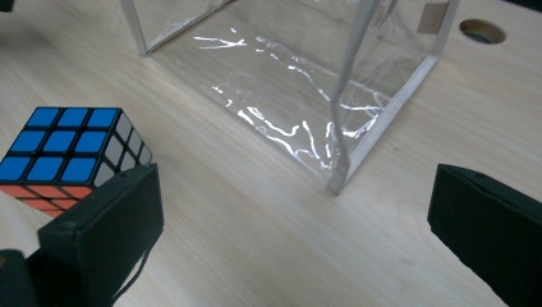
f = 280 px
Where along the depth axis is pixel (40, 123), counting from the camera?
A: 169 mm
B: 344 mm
A
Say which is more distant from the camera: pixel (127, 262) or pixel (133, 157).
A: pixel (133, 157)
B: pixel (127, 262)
A
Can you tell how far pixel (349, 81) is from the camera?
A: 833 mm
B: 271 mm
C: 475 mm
B
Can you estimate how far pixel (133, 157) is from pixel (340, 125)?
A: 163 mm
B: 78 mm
A
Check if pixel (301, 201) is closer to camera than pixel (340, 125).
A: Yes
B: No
A
